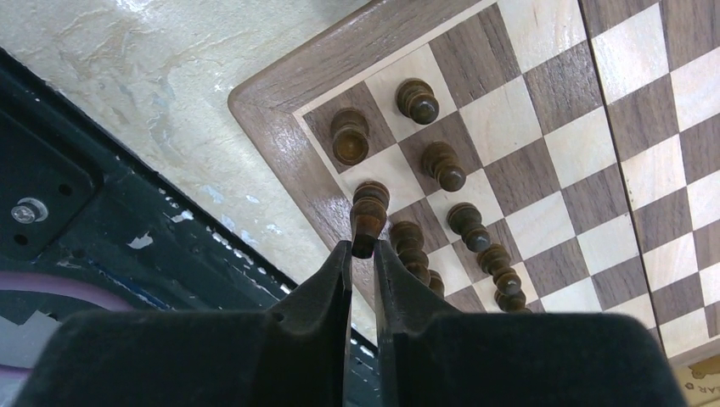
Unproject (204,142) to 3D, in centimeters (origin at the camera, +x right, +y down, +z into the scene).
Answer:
(-8.1, -3.3, 18.4)

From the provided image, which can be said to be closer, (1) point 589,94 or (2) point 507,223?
(1) point 589,94

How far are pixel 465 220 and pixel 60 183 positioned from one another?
0.195 m

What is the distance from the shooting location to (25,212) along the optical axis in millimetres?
179

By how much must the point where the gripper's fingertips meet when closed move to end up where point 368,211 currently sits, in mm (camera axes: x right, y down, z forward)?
(2, -14, 6)

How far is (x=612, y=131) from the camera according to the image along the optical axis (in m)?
0.168

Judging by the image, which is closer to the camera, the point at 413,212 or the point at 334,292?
the point at 334,292

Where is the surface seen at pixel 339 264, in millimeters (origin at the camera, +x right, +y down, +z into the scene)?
(-8, 17, 112)

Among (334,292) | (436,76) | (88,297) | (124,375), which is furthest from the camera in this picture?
(88,297)

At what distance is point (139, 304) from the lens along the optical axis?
0.705ft

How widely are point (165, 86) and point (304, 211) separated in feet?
0.286

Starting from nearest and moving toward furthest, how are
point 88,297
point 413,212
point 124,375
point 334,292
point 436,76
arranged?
point 124,375, point 334,292, point 436,76, point 413,212, point 88,297

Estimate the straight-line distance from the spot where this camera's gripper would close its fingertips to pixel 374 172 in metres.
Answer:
0.038

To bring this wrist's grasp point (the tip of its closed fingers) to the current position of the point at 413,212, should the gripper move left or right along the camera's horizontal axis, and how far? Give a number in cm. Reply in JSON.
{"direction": "right", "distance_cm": 2.4}

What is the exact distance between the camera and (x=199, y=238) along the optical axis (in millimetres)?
204

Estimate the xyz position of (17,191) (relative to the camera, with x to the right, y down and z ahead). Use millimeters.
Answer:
(-169, -9, 176)

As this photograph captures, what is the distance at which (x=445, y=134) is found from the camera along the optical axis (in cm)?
16.4

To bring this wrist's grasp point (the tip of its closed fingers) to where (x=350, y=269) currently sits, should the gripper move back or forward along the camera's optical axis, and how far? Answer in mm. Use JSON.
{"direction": "back", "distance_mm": 23}

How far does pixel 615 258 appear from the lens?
200 mm

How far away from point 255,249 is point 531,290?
0.520 feet

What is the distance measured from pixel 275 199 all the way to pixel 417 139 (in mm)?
84

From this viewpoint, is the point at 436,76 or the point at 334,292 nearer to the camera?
the point at 334,292

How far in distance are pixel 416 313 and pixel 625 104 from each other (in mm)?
152

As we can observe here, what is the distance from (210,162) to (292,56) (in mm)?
76

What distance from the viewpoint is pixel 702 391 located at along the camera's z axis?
23.9cm

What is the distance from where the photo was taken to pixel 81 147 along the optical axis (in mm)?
177

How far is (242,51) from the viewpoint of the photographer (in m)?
0.166
